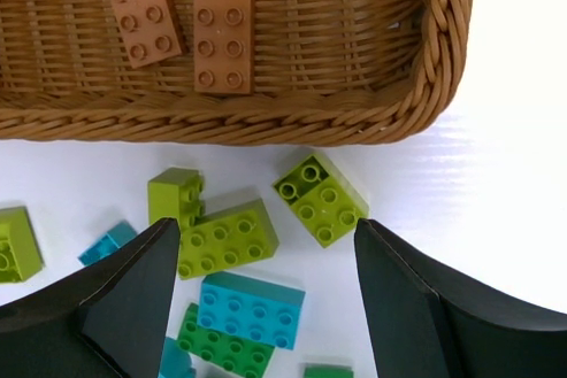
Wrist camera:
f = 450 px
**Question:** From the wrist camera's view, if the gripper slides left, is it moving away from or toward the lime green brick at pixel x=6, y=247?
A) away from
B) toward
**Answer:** B

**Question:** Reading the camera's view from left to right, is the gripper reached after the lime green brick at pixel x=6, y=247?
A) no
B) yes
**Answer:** B

